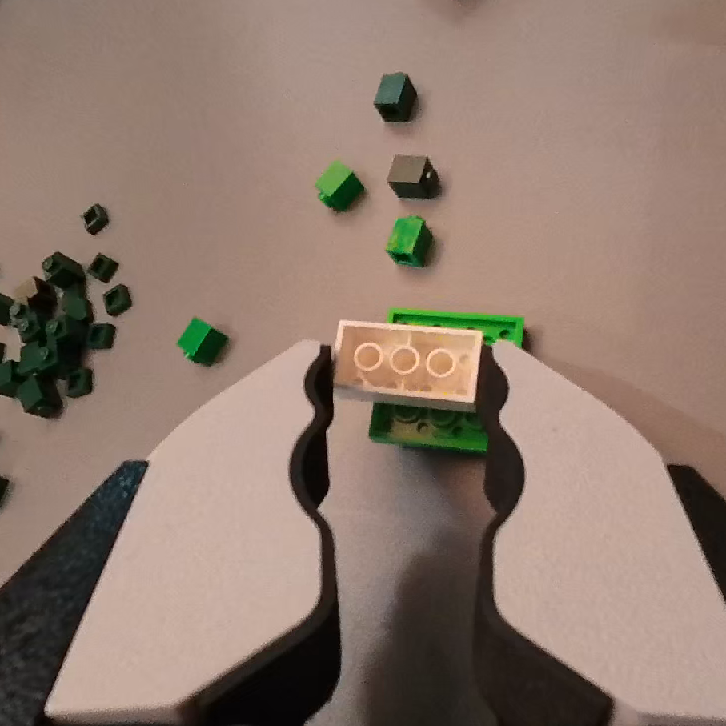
**Say how much deeper the green plate @ 429,430 sits than the surface at 139,725. Round it.**
8 cm

**How far from the camera would you say the white brick @ 407,366 is? Round it.**
14 cm

**Tell me if the surface at 407,315 is farther away than the surface at 526,470.**
yes

**Do you think the surface at 218,461 or the surface at 515,134 is closer to the camera?**
the surface at 218,461

**Assess if the surface at 532,518 is at a larger distance from the camera than the surface at 423,210.**
no

